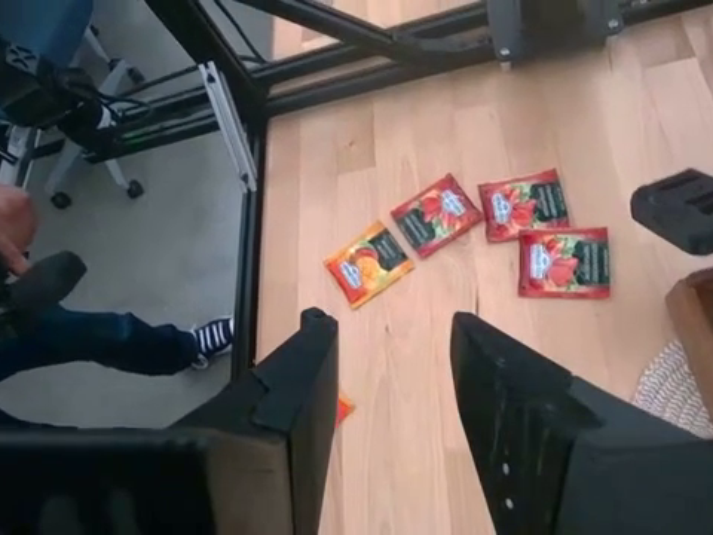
The remaining forward travel before the fingers are even with the orange packet at (369,265) is 374 mm.
The lateral move that lines the hand up with the red tea bag at (563,254) is 186 mm right.
In this image, the depth of the red tea bag at (563,254) is roughly 441 mm.
